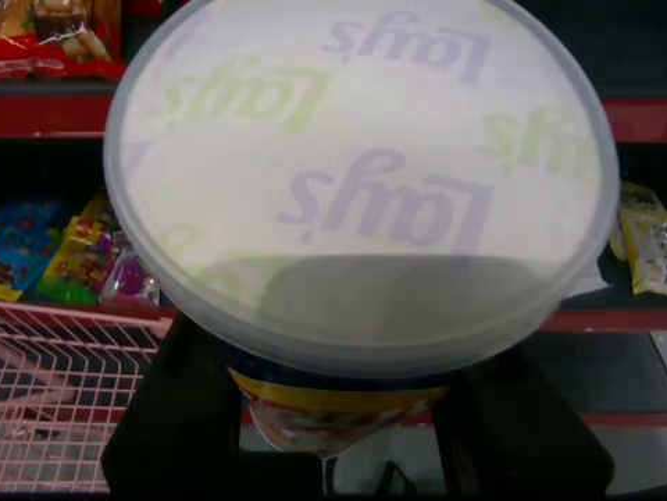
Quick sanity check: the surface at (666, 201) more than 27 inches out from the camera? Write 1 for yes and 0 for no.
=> 1
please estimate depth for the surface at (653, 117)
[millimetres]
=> 458 millimetres, roughly.
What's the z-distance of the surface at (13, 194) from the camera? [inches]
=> Depth: 34.1 inches.
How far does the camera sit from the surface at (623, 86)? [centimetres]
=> Roughly 47.5 centimetres.
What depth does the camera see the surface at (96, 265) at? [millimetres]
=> The camera is 758 millimetres from the surface at (96, 265).
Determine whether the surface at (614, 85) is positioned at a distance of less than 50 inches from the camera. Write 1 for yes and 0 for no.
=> 1
